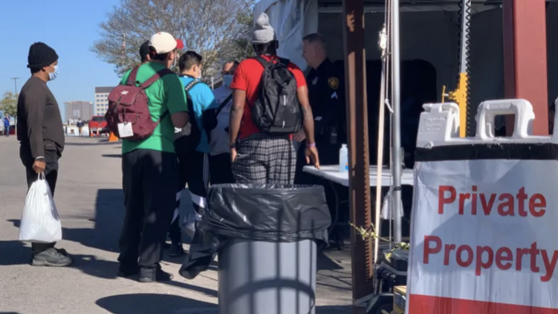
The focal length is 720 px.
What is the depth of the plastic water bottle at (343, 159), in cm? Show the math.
Edges: (343, 143), (343, 172)
Real span ≈ 25.5 cm
Span in the image = 172 - 143 = 29 px
Distance from the camera = focal length × real span / span in the image = 720 × 25.5 / 29 = 633.1 cm
